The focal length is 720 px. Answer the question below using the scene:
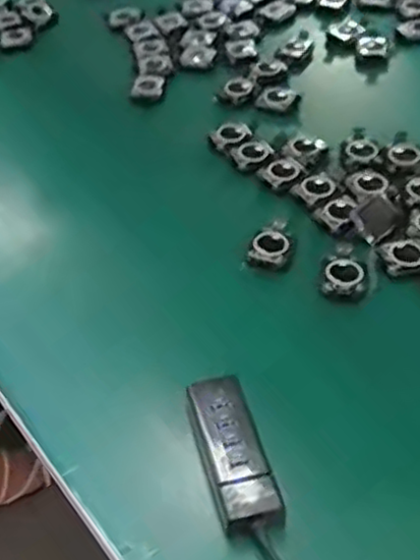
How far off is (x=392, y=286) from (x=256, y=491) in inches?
8.69

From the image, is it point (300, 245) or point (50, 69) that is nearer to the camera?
point (300, 245)

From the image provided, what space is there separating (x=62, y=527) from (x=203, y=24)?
903 mm

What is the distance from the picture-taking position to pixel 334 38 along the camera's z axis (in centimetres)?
86.4

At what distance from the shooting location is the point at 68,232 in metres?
1.072

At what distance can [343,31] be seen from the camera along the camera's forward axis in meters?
0.869

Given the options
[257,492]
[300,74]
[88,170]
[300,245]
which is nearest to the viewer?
[257,492]

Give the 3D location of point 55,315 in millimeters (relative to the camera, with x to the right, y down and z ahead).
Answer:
(-249, 57, 1139)

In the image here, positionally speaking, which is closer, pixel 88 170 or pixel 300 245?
pixel 300 245

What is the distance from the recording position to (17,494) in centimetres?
124.6

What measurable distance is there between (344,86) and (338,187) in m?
0.188

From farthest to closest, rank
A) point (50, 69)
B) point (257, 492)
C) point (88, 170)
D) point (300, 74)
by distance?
point (88, 170) > point (50, 69) > point (300, 74) > point (257, 492)

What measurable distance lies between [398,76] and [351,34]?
0.093 m

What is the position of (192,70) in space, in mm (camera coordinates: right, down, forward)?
(-21, -235, 824)

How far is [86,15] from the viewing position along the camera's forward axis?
925mm

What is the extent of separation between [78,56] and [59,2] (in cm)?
14.3

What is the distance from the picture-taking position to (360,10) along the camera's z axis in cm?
89.7

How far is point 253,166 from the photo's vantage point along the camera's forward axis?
2.271 ft

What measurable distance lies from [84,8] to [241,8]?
21.0cm

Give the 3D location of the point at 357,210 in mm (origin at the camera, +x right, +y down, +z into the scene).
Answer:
(125, -59, 634)

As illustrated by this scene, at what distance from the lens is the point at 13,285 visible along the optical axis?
43.50 inches

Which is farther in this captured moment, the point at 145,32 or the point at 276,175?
the point at 145,32

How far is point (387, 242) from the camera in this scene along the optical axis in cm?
61.3
